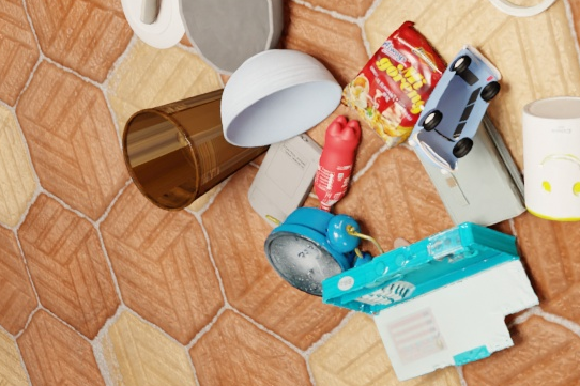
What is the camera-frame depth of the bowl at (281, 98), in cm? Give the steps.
Edge pixels: (221, 96), (342, 96)
True size across the view ≈ 14.6 cm
Apparent size = 342 − 221 = 121 px
Focal length ≈ 980 px
Depth = focal length × true size / apparent size = 980 × 14.6 / 121 = 118.2 cm
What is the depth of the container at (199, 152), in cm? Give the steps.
Edge pixels: (124, 161), (222, 91)
True size across the view ≈ 15.4 cm
Apparent size = √((222 − 124)² + (161 − 91)²) = 120 px
Depth = focal length × true size / apparent size = 980 × 15.4 / 120 = 125.8 cm
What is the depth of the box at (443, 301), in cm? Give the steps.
Edge pixels: (331, 304), (509, 235)
True size across the view ≈ 22.2 cm
Apparent size = √((509 − 331)² + (304 − 235)²) = 191 px
Depth = focal length × true size / apparent size = 980 × 22.2 / 191 = 113.9 cm
